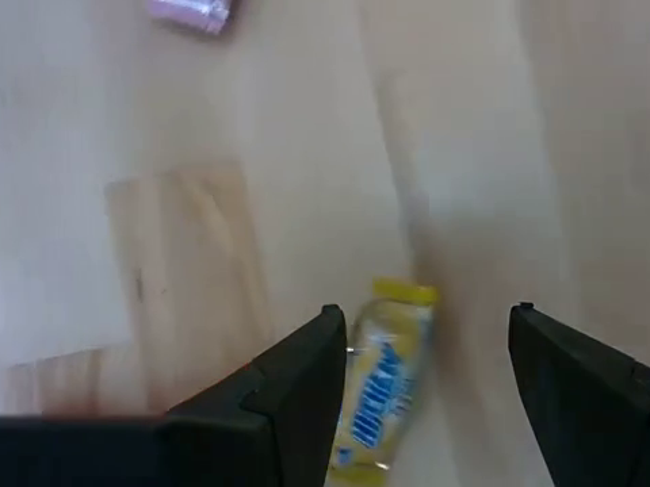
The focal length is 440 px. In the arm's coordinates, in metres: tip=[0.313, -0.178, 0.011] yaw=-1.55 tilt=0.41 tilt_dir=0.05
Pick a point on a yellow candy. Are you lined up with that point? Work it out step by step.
Yellow candy: at (379, 392)
Where the gripper would land: (427, 319)
Offset right in the picture ~ -0.012 m
Offset up in the picture ~ -0.019 m
Picture right, in the arm's axes = (cos(yaw), sin(yaw)) = (cos(-1.55), sin(-1.55)) = (0.021, -1.000)
Picture up, in the arm's axes = (-sin(yaw), cos(yaw)) = (1.000, 0.021)
Move = offset right * picture right + offset up * picture up = -0.012 * (0.021, -1.000) + (-0.019) * (1.000, 0.021) = (-0.019, 0.012) m
Target = tip + move = (0.313, -0.178) + (-0.019, 0.012) = (0.294, -0.166) m
Distance to move = sqrt((-0.019)**2 + 0.012**2) = 0.022 m
Lined up (within 0.02 m)? 0.022 >= 0.02, so no
